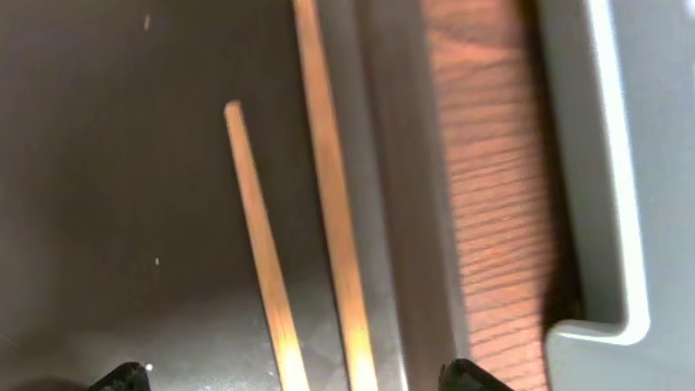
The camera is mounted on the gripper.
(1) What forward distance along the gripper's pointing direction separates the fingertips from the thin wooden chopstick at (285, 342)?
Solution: About 1.3 inches.
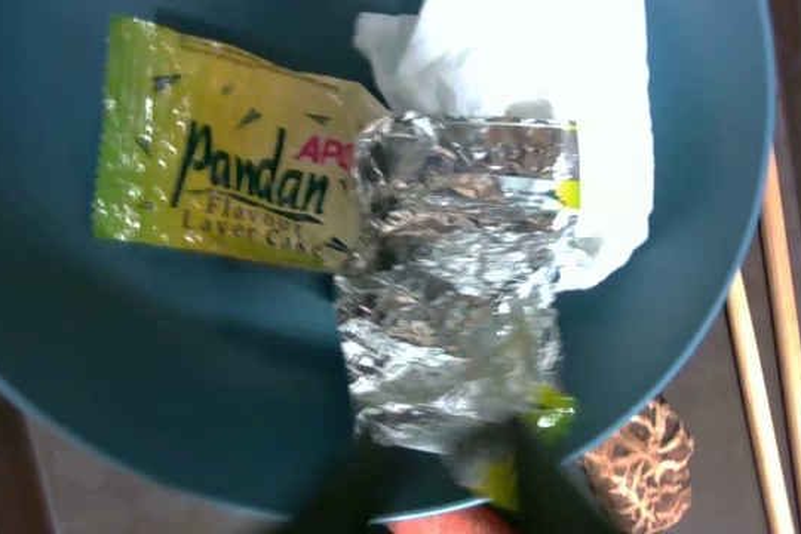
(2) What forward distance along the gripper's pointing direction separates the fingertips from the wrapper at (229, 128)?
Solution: About 2.3 inches.
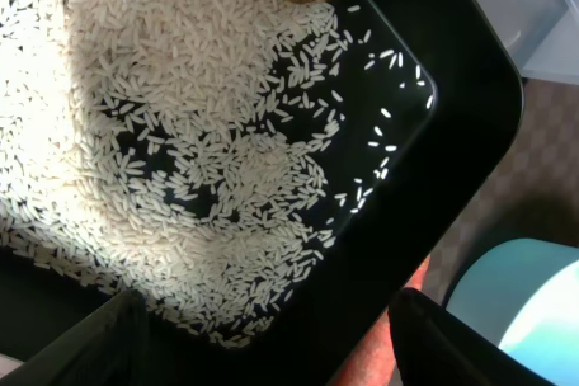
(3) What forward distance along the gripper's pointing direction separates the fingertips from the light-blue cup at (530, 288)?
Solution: About 3.6 inches.
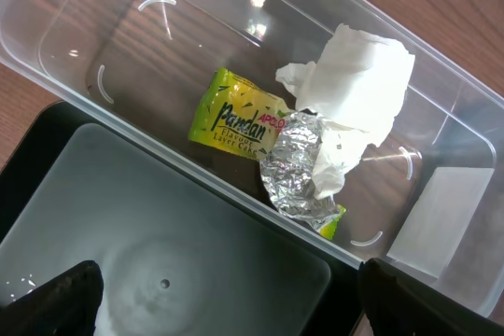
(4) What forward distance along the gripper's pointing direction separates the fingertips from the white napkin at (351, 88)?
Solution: About 5.2 inches.
